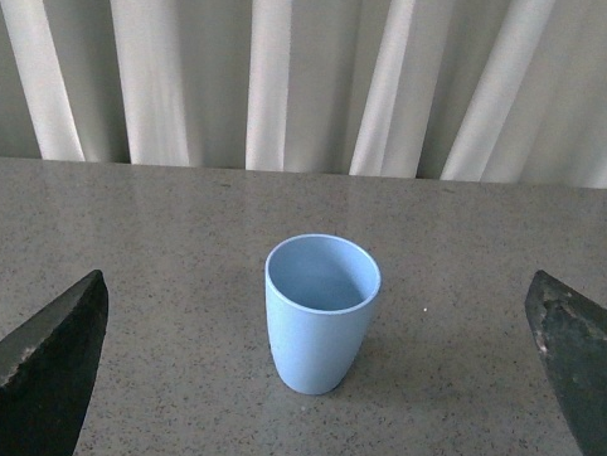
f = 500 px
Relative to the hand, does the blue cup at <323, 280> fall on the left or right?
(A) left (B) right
B
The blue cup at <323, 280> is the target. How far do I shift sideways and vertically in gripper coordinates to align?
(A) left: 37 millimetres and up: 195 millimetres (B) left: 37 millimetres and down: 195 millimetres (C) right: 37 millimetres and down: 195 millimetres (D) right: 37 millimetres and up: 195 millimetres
C
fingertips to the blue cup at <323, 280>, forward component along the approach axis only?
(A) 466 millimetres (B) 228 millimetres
B
